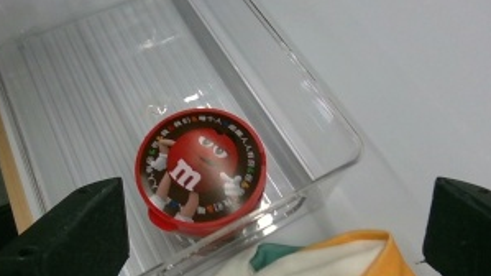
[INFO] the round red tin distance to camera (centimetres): 17.3
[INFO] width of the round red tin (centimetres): 6.2
